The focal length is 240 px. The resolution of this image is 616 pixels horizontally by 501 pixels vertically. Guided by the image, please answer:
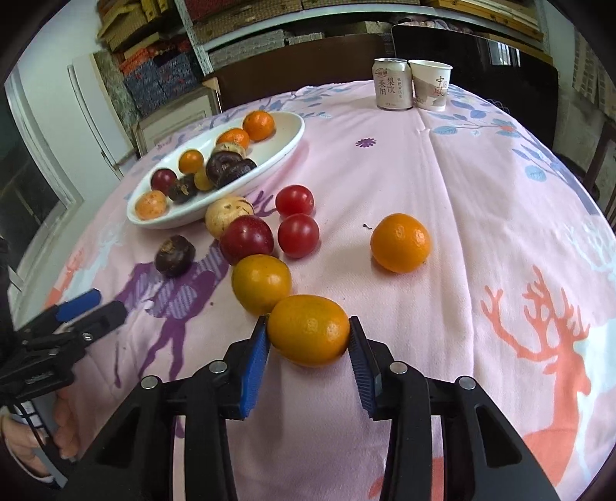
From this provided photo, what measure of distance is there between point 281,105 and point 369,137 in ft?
0.87

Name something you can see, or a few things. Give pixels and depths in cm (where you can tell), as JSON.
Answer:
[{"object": "pink deer-print cloth", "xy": [481, 193], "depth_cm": 16.1}, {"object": "small orange", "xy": [308, 329], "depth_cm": 10.2}, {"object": "plum", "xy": [246, 239], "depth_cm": 15.0}, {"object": "white oval plate", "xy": [284, 142]}, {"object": "dark water chestnut", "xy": [174, 256]}, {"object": "paper cup", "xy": [430, 84], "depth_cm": 25.3}]

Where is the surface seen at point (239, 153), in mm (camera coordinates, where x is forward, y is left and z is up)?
(239, 79, 123)

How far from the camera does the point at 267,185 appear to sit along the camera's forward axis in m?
0.24

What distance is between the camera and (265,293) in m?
0.13

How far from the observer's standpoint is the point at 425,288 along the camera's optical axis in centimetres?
13.4

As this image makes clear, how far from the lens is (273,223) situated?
198 mm

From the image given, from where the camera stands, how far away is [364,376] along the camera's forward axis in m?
0.08

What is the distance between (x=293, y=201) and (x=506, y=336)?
176 millimetres

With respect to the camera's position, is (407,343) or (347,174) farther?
(347,174)

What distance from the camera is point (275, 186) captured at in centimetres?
22.9

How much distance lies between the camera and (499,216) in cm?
14.2

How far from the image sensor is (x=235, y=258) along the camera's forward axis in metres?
0.15

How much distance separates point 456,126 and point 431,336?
11.41 inches

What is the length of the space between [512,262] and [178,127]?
1.44 m

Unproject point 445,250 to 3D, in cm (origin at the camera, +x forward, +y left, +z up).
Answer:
(14.4, -9.4, 0.9)

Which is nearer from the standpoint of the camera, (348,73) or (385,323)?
(385,323)

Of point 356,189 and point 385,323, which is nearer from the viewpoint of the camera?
point 385,323
